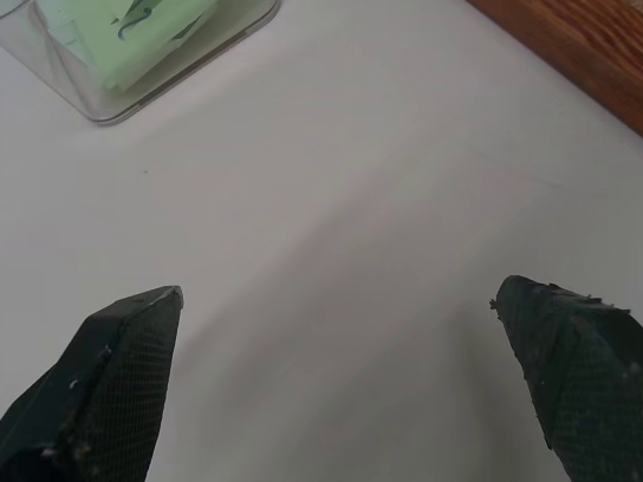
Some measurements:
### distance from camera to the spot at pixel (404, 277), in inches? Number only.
5.4

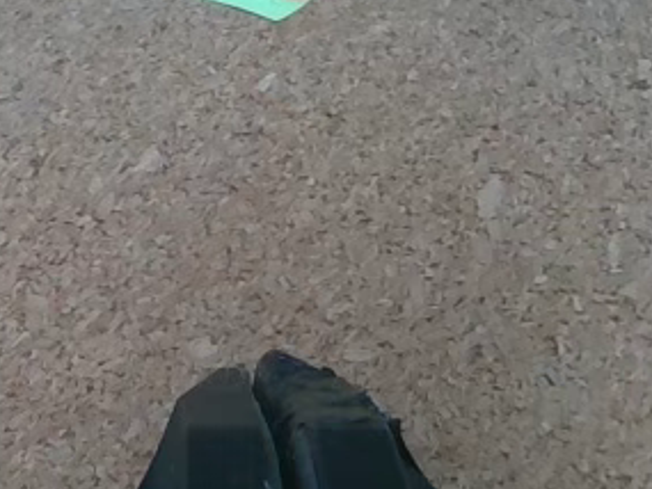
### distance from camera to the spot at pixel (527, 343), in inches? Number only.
4.5

